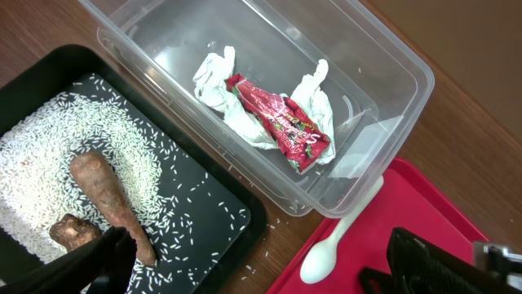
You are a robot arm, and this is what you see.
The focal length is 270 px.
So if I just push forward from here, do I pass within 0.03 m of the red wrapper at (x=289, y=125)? no
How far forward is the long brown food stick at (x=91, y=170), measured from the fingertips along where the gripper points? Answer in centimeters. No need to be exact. 14 cm
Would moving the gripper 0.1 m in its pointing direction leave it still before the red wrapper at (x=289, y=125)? yes
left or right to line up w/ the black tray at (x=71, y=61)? left
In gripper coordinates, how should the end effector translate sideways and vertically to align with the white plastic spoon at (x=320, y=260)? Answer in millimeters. right: 65 mm, then down: 166 mm
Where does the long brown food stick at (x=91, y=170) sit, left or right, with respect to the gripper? left
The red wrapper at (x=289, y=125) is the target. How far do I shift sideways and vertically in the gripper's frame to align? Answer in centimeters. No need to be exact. right: 3 cm, then down: 4 cm
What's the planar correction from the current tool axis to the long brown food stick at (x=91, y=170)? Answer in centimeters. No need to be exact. left: 16 cm, then down: 5 cm
